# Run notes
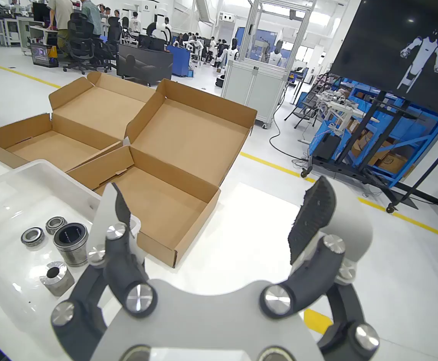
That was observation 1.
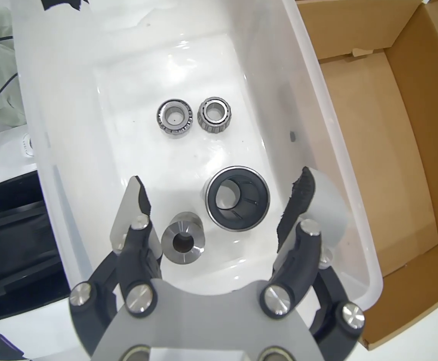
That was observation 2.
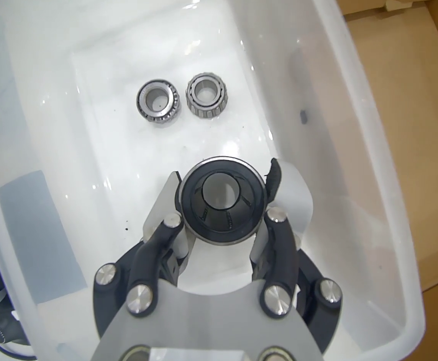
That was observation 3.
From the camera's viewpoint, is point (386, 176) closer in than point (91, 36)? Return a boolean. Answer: True
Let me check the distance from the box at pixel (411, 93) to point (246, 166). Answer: About 0.194 m.
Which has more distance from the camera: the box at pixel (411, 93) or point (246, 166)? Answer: The box at pixel (411, 93).
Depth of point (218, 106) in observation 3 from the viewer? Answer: About 0.156 m.
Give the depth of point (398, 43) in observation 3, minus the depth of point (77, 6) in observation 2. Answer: 0.027 m.
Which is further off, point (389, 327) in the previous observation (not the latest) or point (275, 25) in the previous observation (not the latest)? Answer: Point (389, 327) in the previous observation (not the latest).
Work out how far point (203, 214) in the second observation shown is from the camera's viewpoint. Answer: About 0.206 m.
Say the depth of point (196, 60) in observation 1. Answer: About 5.219 m.
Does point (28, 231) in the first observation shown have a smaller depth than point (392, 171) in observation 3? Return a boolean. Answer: False
